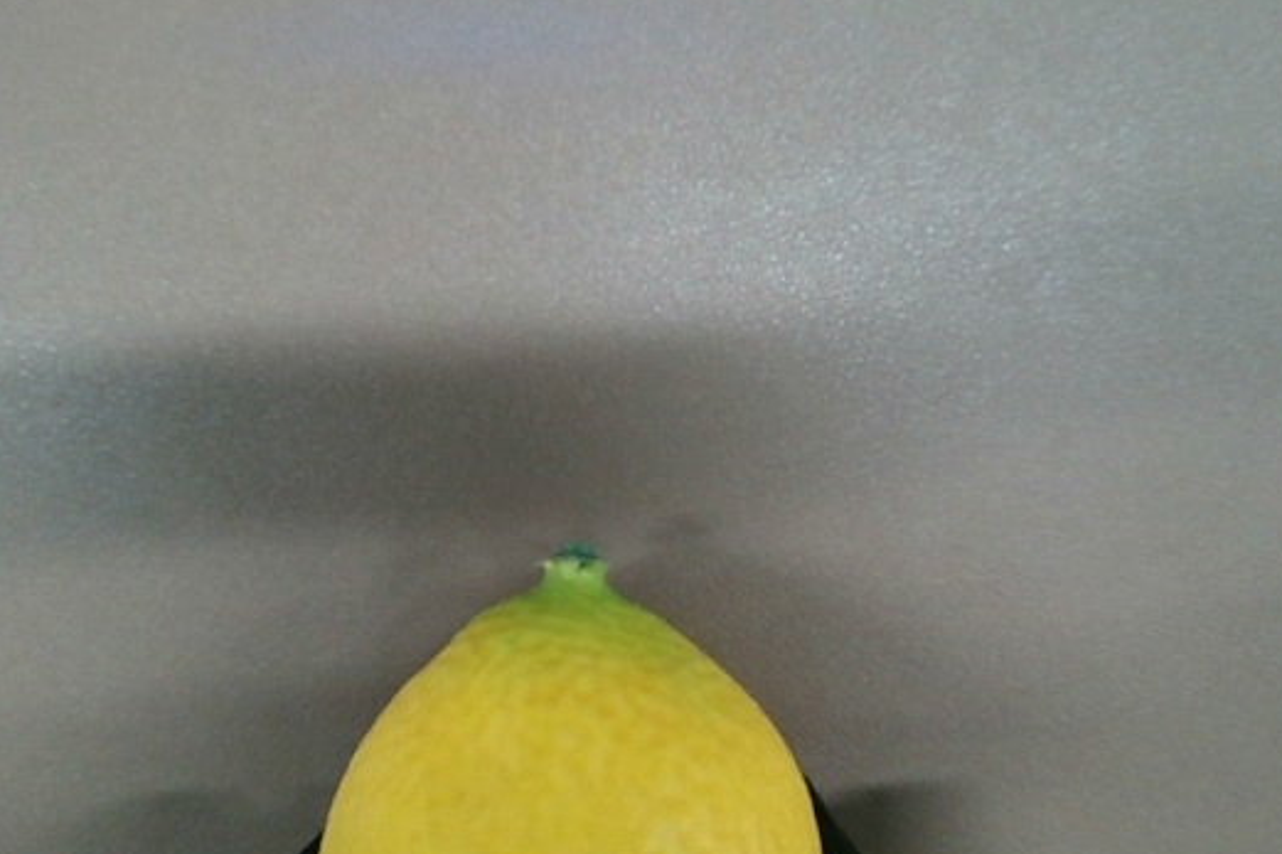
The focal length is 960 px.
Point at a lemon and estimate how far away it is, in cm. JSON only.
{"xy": [574, 852], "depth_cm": 9.5}
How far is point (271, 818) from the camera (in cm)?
14.5
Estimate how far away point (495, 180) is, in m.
0.132
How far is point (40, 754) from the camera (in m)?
0.143
